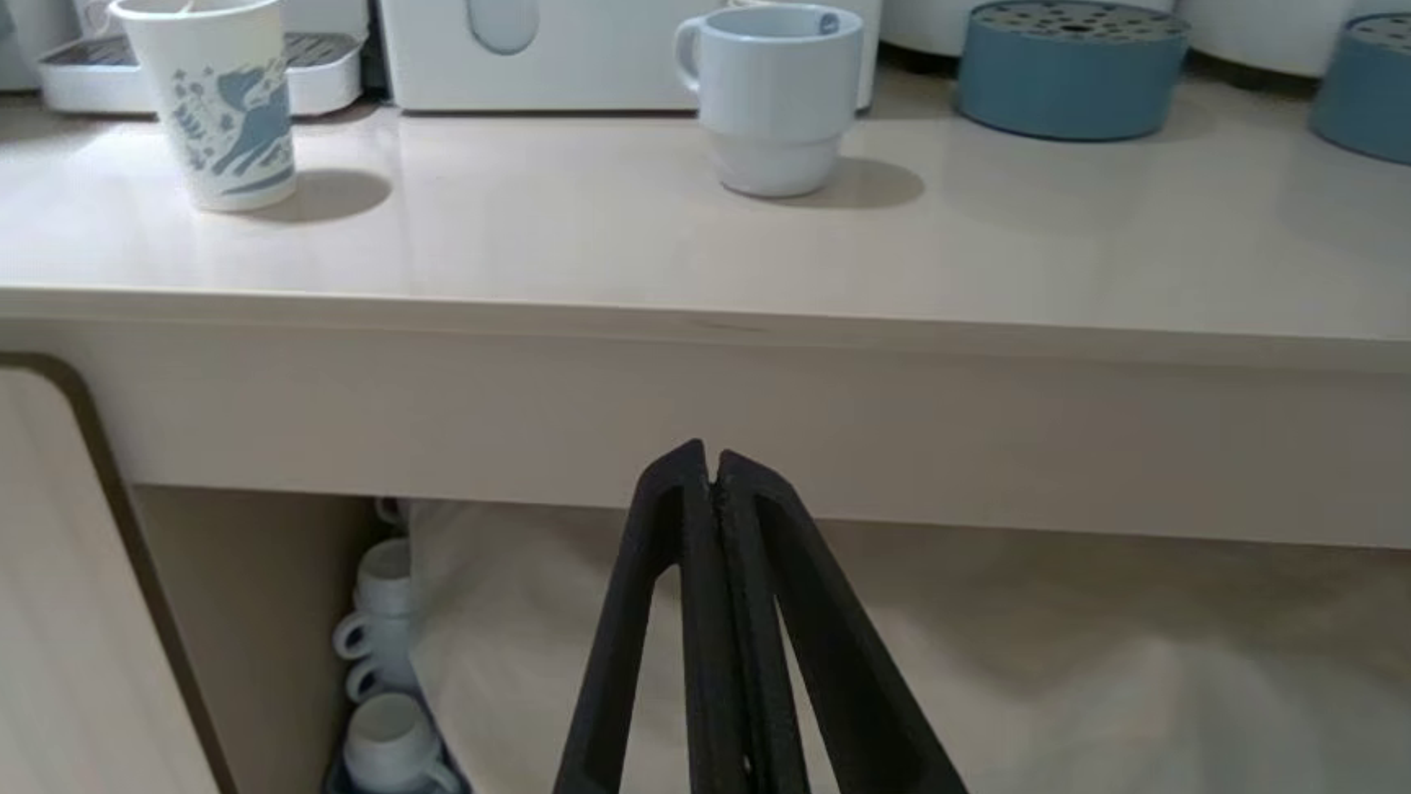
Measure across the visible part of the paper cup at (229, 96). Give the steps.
True size ≈ 6.1 cm
Endpoints: (152, 102), (290, 92)
Size in pixels = √((290 − 152)² + (102 − 92)²) = 138 px
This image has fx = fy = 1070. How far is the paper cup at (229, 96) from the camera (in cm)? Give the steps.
Depth = focal length × true size / size in pixels = 1070 × 6.1 / 138 = 47.3 cm
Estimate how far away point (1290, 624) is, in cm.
69.7
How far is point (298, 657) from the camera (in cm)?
75.2
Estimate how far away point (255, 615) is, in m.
0.680
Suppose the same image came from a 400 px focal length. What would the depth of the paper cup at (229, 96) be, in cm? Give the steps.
Depth = focal length × true size / size in pixels = 400 × 6.1 / 138 = 17.7 cm
